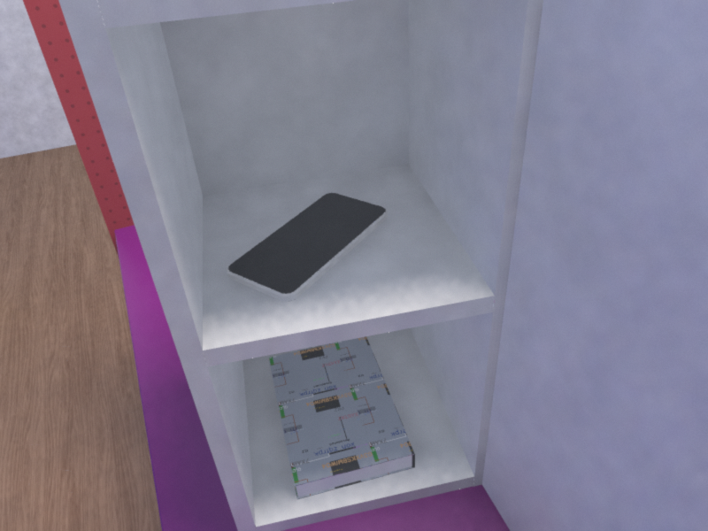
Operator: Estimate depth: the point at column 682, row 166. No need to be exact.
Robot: 0.27m.
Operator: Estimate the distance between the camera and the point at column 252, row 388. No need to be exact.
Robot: 0.74m.
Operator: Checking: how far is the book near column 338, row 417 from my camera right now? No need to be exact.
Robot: 0.66m.
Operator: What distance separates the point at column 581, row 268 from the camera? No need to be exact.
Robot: 0.37m.
